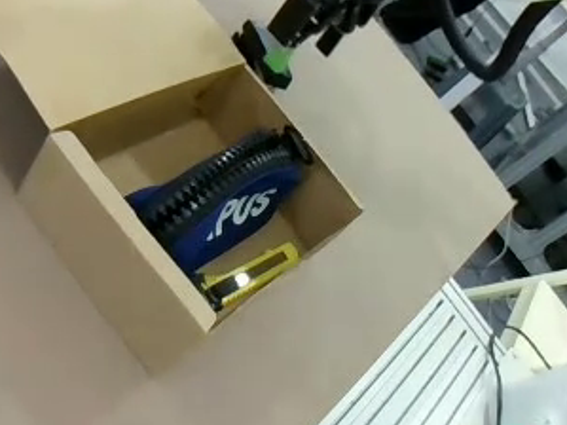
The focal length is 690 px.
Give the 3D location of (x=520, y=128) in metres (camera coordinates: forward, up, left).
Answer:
(2.841, 0.375, -1.017)

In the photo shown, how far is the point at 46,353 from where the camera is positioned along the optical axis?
469mm

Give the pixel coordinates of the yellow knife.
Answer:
(251, 272)

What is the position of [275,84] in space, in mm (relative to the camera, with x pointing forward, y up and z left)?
(754, 142, 8)

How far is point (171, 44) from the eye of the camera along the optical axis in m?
0.602

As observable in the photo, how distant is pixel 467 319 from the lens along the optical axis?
1027 millimetres

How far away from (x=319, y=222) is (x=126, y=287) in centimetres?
23.3

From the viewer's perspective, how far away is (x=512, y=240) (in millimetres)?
2603

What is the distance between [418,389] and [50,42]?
2.072 ft

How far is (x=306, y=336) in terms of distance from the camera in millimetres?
630

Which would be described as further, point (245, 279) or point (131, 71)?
point (245, 279)

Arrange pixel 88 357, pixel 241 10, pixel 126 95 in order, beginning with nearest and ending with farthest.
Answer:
pixel 88 357
pixel 126 95
pixel 241 10

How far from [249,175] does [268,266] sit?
12.8 centimetres

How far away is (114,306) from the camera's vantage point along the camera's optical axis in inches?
19.88

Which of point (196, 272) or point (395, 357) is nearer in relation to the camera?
point (196, 272)

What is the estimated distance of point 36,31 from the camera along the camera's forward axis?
51.1 cm

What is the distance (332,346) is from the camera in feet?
2.112

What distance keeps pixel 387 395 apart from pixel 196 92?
1.483 feet
